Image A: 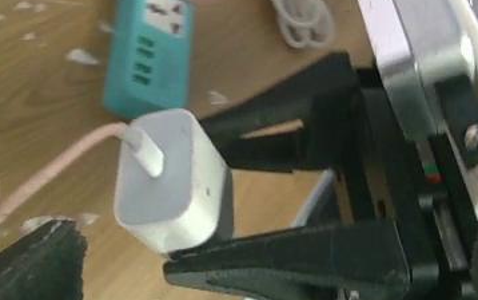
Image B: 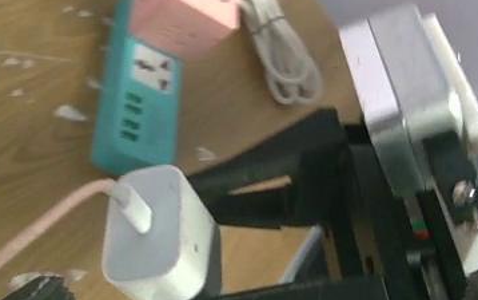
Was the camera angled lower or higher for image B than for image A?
higher

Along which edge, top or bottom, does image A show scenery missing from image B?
bottom

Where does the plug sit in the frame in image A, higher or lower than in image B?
higher

